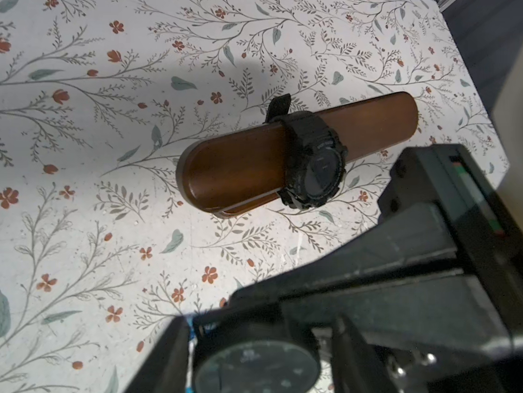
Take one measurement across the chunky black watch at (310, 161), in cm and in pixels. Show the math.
Actual size: about 6.6 cm
Edge pixels: (302, 111), (318, 205)
Size in pixels = sqrt((318 - 302)^2 + (205 - 111)^2) = 95 px
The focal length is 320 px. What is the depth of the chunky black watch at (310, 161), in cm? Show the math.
Distance from the camera = focal length * actual size / size in pixels = 320 * 6.6 / 95 = 22.2 cm
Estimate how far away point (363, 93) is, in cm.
52.3
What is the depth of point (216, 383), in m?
0.090
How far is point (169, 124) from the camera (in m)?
0.364
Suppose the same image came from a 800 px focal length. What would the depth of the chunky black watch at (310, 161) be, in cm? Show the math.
Distance from the camera = focal length * actual size / size in pixels = 800 * 6.6 / 95 = 55.6 cm
